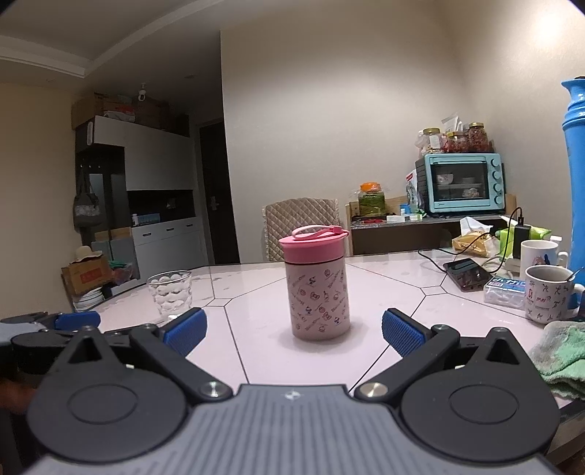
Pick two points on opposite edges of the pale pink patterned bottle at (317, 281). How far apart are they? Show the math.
True span ≈ 7.9 cm
Edges: (287, 283), (346, 281)
Apparent span = √((346 − 287)² + (283 − 281)²) = 59 px
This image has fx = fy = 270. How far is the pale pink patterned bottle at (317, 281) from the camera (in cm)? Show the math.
Depth = focal length × true span ÷ apparent span = 270 × 7.9 ÷ 59 = 36.2 cm
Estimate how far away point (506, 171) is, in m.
1.02
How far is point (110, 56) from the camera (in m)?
1.41
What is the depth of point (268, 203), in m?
1.66
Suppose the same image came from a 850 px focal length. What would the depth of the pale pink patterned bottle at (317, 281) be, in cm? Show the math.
Depth = focal length × true span ÷ apparent span = 850 × 7.9 ÷ 59 = 113.8 cm
